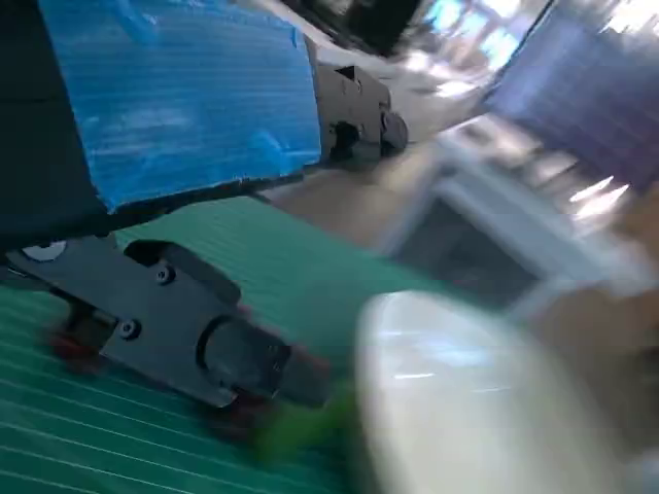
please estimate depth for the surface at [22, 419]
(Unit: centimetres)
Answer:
Approximately 20.1 centimetres
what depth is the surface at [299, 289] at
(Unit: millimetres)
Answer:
Approximately 391 millimetres
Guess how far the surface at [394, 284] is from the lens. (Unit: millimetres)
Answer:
Approximately 501 millimetres
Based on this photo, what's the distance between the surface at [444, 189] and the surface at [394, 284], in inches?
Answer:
Approximately 39.1 inches
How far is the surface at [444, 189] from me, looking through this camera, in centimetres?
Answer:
Approximately 140.8 centimetres
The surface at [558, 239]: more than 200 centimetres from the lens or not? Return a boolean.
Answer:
False
